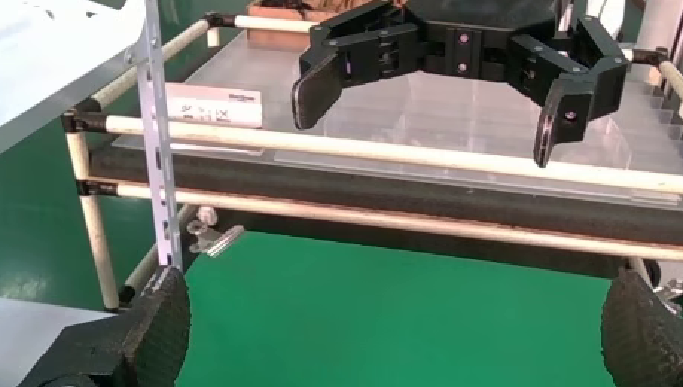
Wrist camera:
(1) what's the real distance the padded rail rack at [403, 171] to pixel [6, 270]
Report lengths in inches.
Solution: 60.8
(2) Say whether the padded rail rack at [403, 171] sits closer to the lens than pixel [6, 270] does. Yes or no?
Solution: yes
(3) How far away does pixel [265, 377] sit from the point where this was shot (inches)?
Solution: 24.2
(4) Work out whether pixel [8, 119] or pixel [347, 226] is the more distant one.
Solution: pixel [347, 226]
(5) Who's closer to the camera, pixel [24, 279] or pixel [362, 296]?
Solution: pixel [362, 296]
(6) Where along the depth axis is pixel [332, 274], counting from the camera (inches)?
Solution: 30.0
